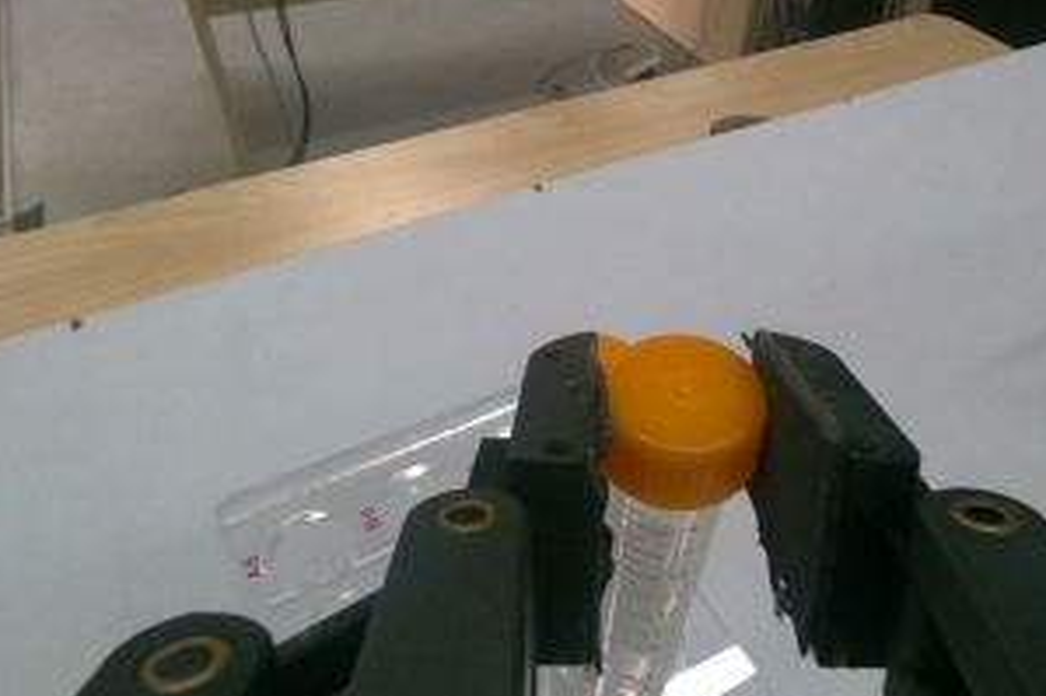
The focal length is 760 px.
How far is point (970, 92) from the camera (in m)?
0.447
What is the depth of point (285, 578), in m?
0.224
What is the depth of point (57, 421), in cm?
25.8
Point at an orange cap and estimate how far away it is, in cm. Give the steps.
Position in the image: (687, 407)
Opposite edges: (685, 337), (685, 508)
Size in pixels = 508 - 337 = 171 px
True size ≈ 2.3 cm
Depth = focal length · true size / size in pixels = 760 · 2.3 / 171 = 10.2 cm
